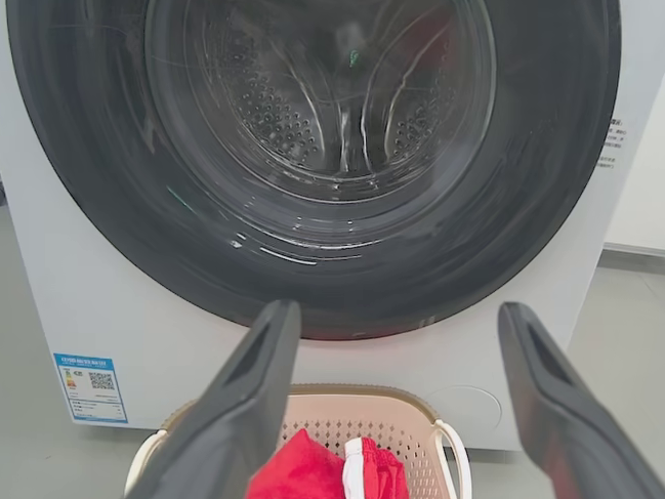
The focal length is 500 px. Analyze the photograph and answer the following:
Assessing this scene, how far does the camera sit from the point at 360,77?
0.447 m

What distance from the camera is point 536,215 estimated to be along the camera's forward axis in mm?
396

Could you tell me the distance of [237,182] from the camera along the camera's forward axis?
18.90 inches

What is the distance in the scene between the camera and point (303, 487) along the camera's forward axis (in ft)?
1.441

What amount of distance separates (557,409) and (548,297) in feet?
1.474

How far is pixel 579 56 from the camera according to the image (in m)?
0.352

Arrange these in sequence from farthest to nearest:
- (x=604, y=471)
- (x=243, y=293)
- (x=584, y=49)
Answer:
(x=243, y=293), (x=584, y=49), (x=604, y=471)

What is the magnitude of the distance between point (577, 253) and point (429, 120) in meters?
0.190

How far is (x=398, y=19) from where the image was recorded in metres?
0.415

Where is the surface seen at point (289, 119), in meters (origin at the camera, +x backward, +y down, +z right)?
(-0.474, -0.120, -0.037)

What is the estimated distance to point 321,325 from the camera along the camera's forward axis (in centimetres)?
47.8

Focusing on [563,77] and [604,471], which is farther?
[563,77]

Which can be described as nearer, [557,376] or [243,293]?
[557,376]

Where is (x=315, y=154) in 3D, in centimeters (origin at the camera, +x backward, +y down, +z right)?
(-48.1, -9.0, -1.4)

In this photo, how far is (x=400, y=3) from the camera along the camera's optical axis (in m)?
0.407

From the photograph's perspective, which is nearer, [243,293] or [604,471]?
[604,471]

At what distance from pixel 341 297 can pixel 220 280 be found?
111mm

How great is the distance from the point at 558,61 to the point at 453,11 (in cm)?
9.4

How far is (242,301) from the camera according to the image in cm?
48.2

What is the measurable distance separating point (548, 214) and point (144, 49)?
352 mm

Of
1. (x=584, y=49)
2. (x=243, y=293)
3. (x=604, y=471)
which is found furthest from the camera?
(x=243, y=293)

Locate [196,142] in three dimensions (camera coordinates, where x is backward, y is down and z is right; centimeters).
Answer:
(-46.9, -9.5, -11.8)

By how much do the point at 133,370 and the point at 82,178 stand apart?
0.759 feet
